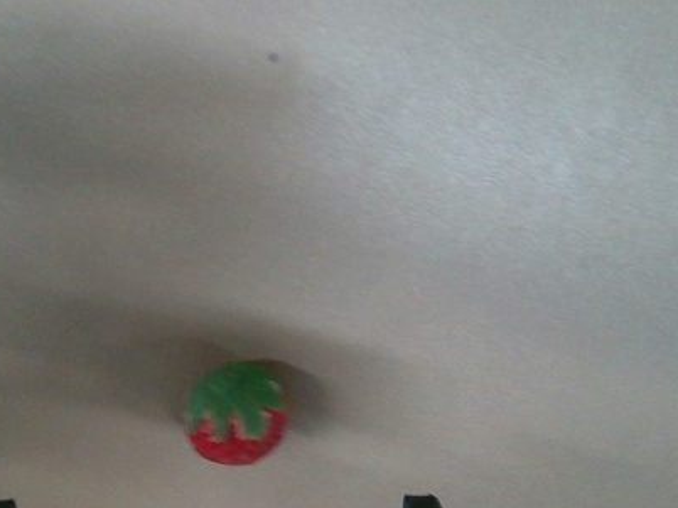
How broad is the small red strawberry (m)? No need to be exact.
0.03 meters
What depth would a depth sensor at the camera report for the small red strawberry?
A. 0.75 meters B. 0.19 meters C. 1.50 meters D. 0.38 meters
B
